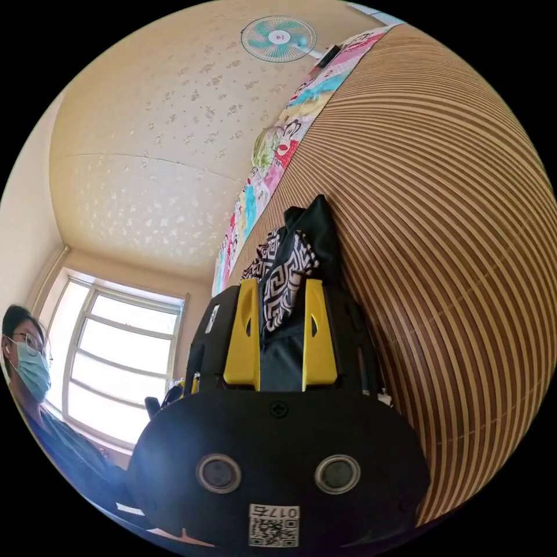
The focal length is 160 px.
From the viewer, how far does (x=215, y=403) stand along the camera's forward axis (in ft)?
0.147

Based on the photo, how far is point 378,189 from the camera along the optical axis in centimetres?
13.6

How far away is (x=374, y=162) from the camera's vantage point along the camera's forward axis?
0.139m

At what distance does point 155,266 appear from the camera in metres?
1.485

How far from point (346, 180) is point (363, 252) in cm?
11.6

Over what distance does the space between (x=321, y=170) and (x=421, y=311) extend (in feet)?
0.893

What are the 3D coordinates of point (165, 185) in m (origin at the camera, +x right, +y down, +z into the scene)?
(-0.829, -0.734, 0.896)

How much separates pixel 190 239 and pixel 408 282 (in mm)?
1592

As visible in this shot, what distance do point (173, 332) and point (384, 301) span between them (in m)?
1.940

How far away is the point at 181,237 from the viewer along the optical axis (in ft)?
4.278

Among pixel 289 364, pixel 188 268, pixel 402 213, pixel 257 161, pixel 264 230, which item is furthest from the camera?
pixel 188 268

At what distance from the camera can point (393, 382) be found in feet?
0.295

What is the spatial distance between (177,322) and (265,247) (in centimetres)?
163.7

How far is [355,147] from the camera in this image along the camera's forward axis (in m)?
0.168

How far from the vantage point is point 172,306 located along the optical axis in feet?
5.316

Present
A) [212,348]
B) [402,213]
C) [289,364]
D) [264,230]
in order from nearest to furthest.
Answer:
[212,348] → [402,213] → [289,364] → [264,230]

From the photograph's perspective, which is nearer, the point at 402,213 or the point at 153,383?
the point at 402,213

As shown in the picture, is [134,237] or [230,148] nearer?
[230,148]

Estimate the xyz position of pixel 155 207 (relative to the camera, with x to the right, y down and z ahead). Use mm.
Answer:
(-997, -630, 1010)

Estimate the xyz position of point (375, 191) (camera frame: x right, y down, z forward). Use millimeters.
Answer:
(103, -100, 139)

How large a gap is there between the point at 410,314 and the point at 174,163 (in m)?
1.360

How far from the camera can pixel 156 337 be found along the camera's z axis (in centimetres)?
141.2

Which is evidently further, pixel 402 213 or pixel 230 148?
pixel 230 148
